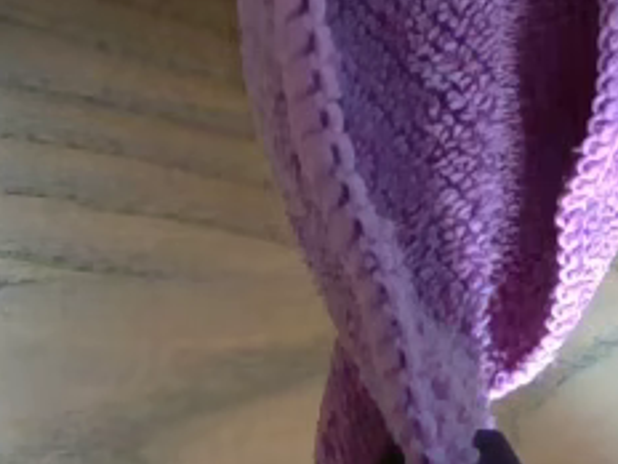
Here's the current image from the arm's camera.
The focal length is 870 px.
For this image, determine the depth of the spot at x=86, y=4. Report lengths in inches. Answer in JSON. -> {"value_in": 4.8}
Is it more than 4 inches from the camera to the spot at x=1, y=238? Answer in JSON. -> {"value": true}
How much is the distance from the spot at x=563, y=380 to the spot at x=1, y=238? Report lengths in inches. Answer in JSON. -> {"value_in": 5.5}
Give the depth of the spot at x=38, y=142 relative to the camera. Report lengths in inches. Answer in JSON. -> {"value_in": 5.1}
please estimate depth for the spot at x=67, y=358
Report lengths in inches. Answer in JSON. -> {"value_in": 5.9}
